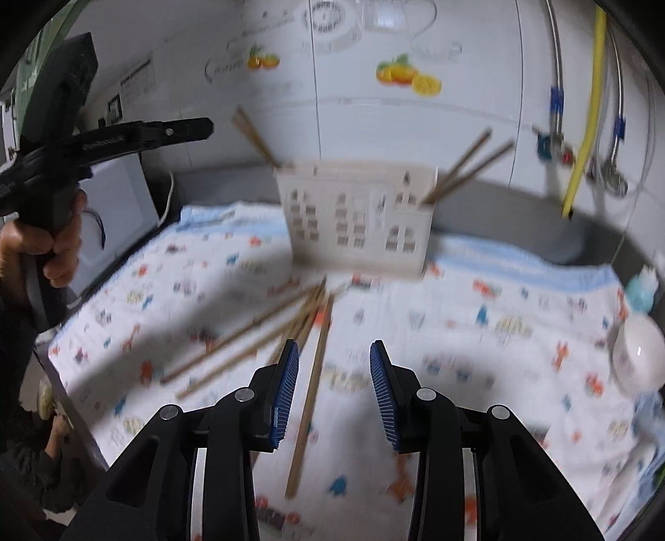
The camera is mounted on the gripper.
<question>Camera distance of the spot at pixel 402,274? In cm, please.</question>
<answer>33.1 centimetres</answer>
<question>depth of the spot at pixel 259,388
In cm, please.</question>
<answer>8.2 centimetres</answer>
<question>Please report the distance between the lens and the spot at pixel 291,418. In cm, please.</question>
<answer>20.7 centimetres</answer>
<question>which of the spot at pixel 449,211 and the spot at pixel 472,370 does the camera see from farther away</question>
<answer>The spot at pixel 449,211</answer>
